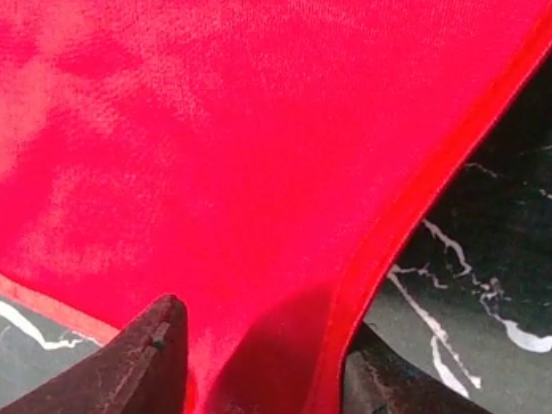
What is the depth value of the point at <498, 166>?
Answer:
Estimated at 127 millimeters.
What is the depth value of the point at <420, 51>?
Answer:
Estimated at 126 millimeters.
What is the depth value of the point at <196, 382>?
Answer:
Estimated at 176 millimeters.
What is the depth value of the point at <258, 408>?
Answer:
Estimated at 161 millimeters.
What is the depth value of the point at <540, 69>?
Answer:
Estimated at 118 millimeters.
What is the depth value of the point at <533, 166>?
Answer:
Estimated at 124 millimeters.
